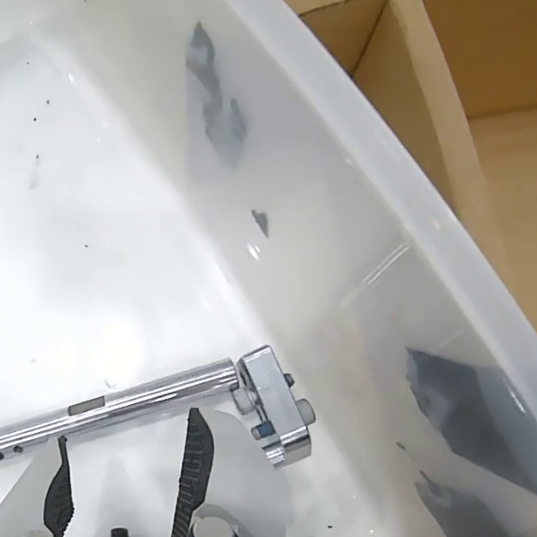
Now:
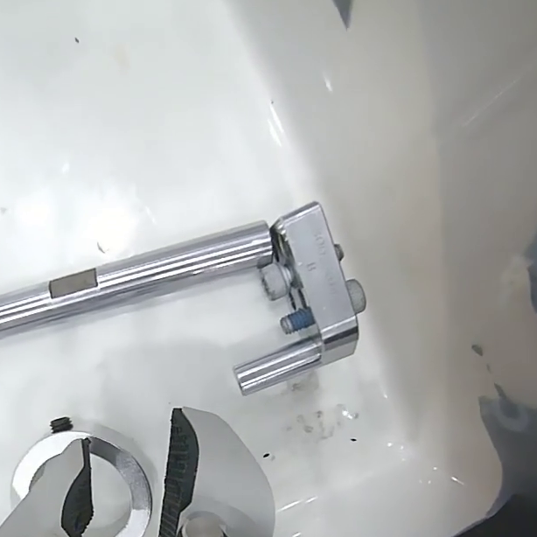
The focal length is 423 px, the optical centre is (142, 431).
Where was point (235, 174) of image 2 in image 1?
[207, 326]
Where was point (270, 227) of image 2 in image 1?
[235, 363]
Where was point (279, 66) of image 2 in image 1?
[233, 253]
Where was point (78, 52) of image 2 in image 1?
[90, 250]
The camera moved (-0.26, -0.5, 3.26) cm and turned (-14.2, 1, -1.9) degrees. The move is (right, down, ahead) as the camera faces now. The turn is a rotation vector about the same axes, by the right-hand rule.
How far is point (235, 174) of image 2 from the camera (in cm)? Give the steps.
In image 1: (207, 326)
Lens distortion: too large to triangulate
Estimated depth: about 12.8 cm
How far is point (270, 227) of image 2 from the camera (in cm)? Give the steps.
In image 1: (235, 363)
Lens distortion: small
With the camera's turn undone = (235, 363) rotated by (14.2, -1, 1.9) degrees = (238, 252)
Disparity in x = 238 - 270 = -32 px
Pixels from centre = 238 - 142 = 96 px
Depth = (focal length * move right - pixels from centre * move ahead) / disparity = (423 * (-0.26) - 96 * 3.26) / (-32) = (-109.98 - 312.96) / (-32) = -422.94 / (-32) = 13.2 cm
